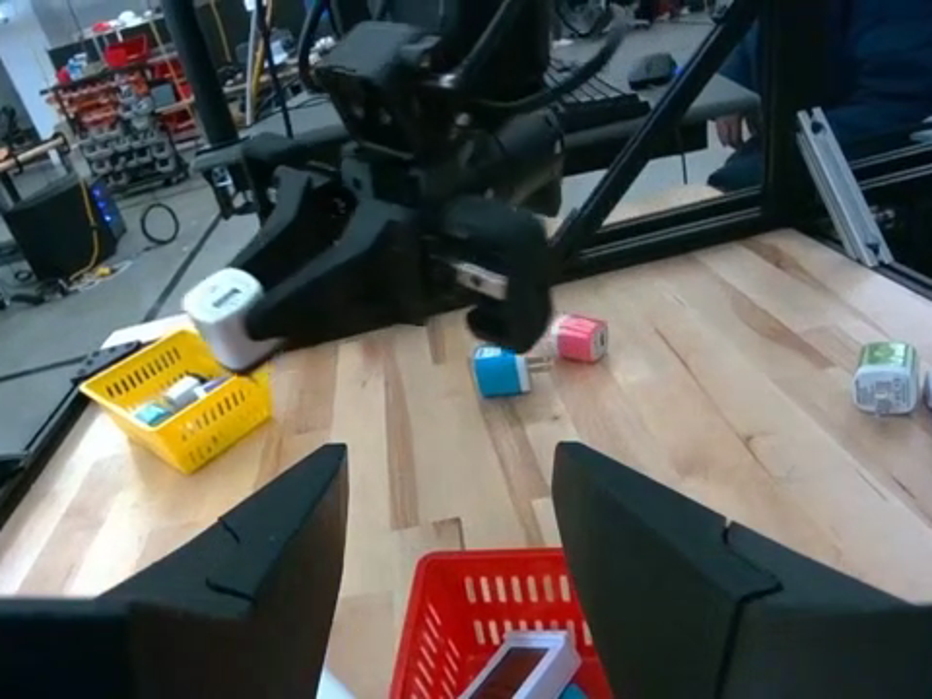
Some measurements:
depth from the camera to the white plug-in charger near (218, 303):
25.5 cm
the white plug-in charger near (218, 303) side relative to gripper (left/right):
left
